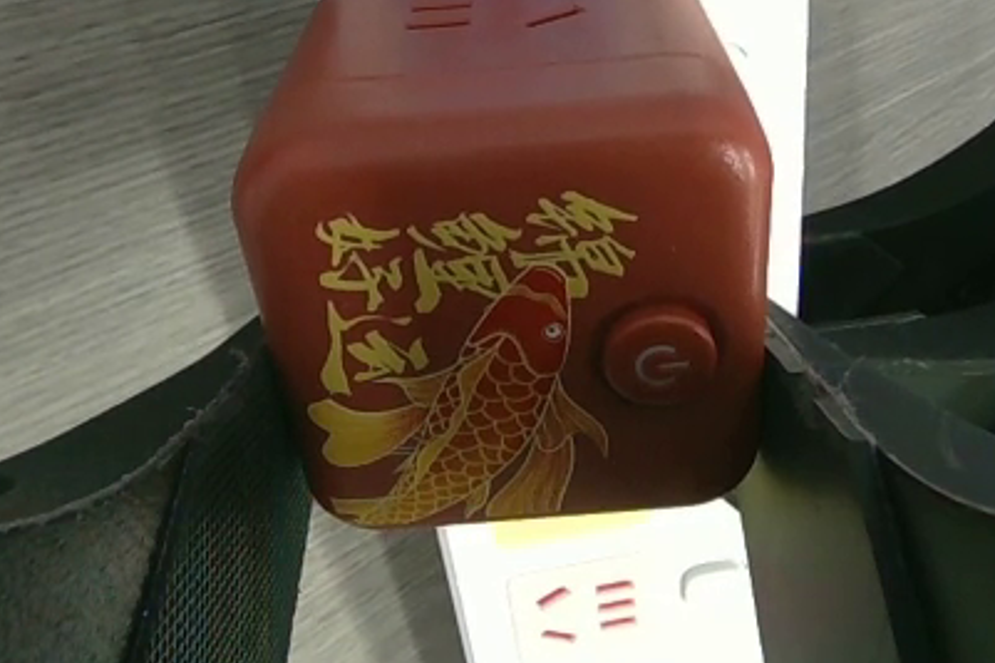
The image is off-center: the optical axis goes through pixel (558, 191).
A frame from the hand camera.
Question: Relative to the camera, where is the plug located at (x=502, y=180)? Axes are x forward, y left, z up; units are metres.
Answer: [0.096, 0.005, 0.001]

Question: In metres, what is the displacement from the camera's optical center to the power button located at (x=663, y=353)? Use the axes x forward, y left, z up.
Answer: [0.105, -0.011, -0.017]

